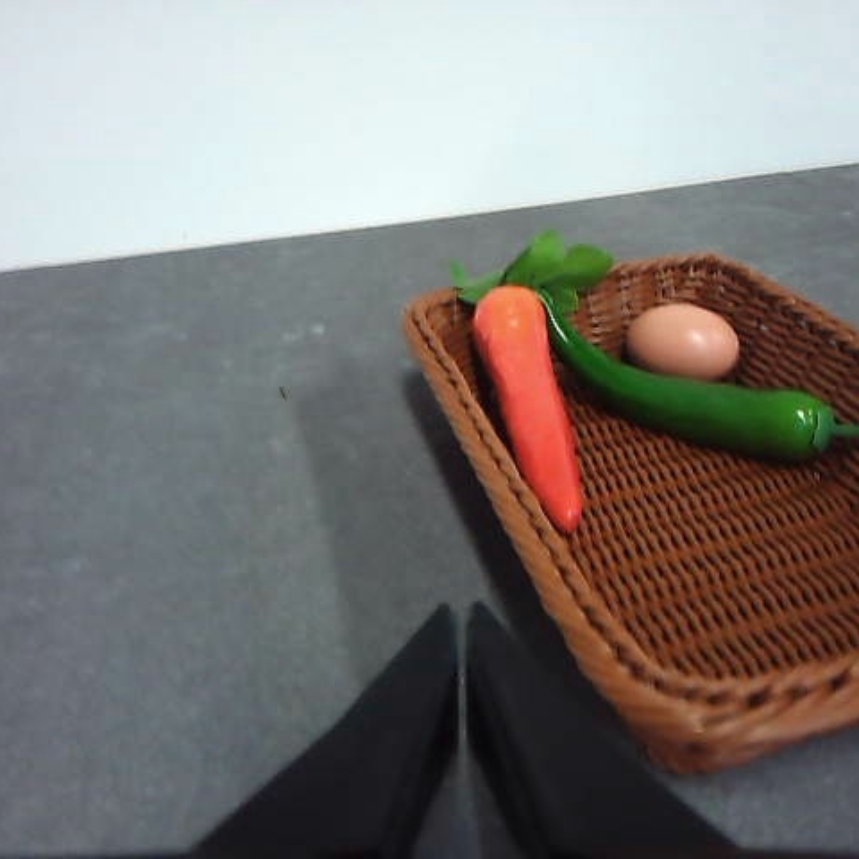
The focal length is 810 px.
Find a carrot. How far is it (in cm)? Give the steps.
Location: (530, 398)
Opposite edges: (501, 416), (564, 402)
Size in pixels = √((564 - 501)² + (416 - 402)²) = 65 px
Real size ≈ 3.0 cm
Depth = focal length × real size / size in pixels = 810 × 3.0 / 65 = 37.4 cm
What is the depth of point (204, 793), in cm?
26.4
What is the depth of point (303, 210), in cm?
72.0
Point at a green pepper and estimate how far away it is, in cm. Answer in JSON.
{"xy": [691, 407], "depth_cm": 38.2}
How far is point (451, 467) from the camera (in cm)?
41.2
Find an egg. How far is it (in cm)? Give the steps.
Location: (684, 340)
Opposite edges: (627, 330), (740, 349)
Size in pixels = √((740 - 627)² + (349 - 330)²) = 115 px
Real size ≈ 5.9 cm
Depth = focal length × real size / size in pixels = 810 × 5.9 / 115 = 41.6 cm
